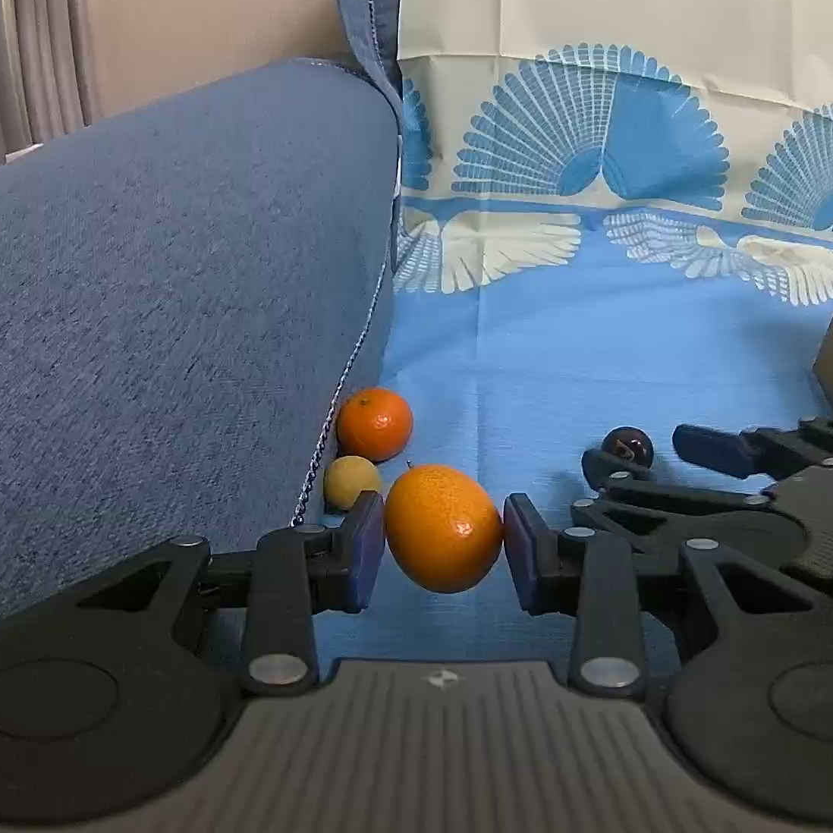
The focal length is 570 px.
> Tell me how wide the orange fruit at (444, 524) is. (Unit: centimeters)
3.4 centimeters
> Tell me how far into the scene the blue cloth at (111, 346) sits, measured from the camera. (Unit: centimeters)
11.3 centimeters
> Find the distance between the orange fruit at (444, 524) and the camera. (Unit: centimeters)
13.6 centimeters
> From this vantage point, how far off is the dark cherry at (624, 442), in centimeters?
26.6 centimeters
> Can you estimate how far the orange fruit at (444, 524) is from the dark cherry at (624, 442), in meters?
0.157 meters
